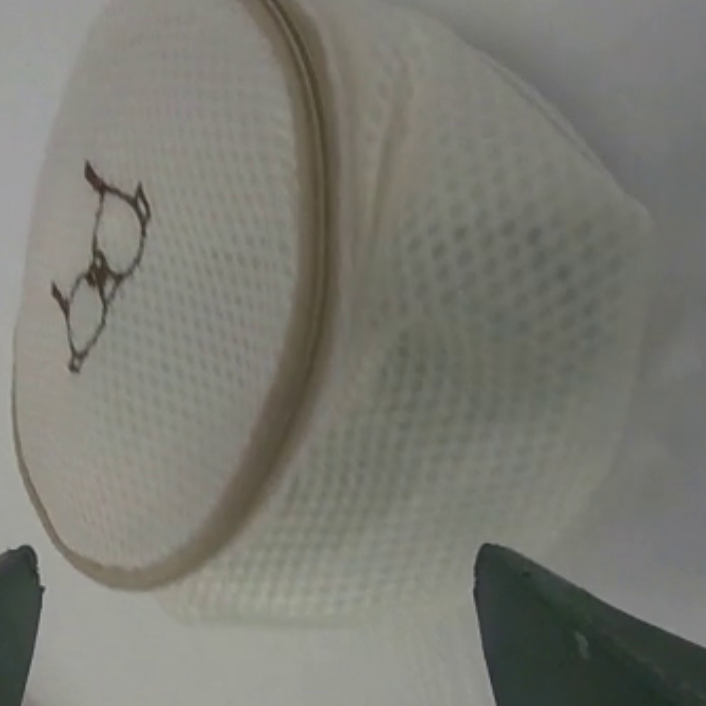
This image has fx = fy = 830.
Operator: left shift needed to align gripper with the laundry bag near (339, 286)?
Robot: nope
